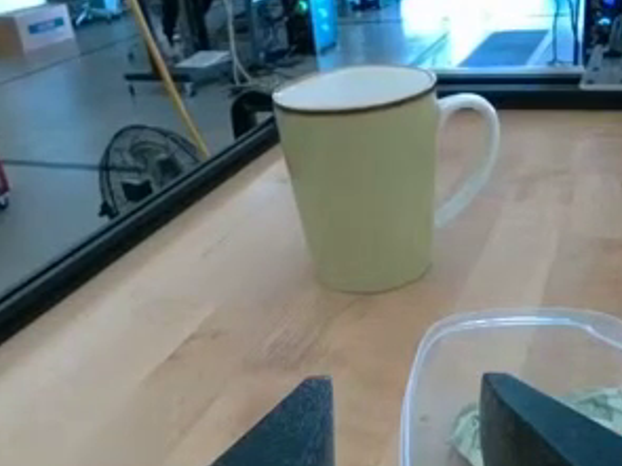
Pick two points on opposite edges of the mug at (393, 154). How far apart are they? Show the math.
Real size ≈ 13.1 cm
Opposite edges: (376, 66), (418, 277)
Size in the image = √((418 - 376)² + (277 - 66)²) = 215 px
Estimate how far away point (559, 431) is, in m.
0.08
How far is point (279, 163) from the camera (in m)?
0.65
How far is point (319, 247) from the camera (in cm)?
41.8
